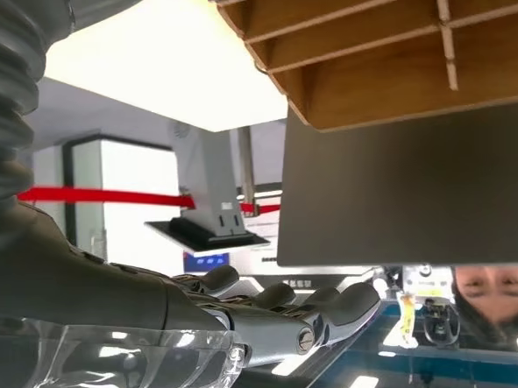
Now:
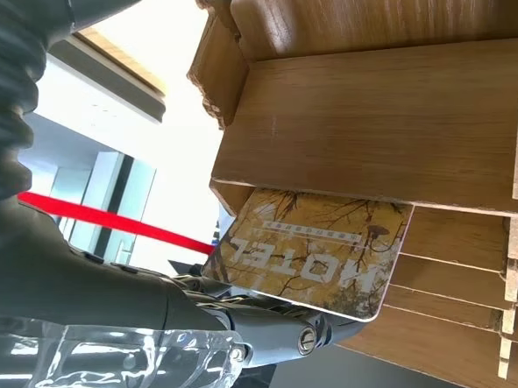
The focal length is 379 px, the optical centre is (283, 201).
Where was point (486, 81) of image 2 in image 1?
out of view
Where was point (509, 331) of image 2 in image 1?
[445, 16]
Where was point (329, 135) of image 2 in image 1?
out of view
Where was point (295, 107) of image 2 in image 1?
out of view
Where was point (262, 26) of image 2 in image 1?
out of view
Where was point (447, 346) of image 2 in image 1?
[409, 90]
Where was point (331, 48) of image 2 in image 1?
out of view
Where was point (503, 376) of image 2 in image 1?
[453, 85]
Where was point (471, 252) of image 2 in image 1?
out of view
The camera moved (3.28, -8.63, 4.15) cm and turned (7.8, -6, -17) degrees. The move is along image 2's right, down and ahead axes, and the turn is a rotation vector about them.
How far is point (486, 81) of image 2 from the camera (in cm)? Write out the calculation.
Same point in image 1: out of view, so can't triangulate
Estimated depth: about 10.5 cm
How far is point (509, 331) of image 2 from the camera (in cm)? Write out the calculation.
Same point in image 1: (445, 16)
Lens distortion: small
With the camera's turn undone = (445, 16) rotated by (-7.8, 6, 17) degrees = (526, 127)
Parallax in y = 127 - 331 = -204 px
Pixels from centre = 127 - 201 = -74 px
Depth = (focal length * move down - pixels from centre * move ahead) / parallax = (379 * (-8.63) - (-74) * 4.15) / (-204) = (-3270.77 - (-307.1)) / (-204) = -2963.67 / (-204) = 14.5 cm
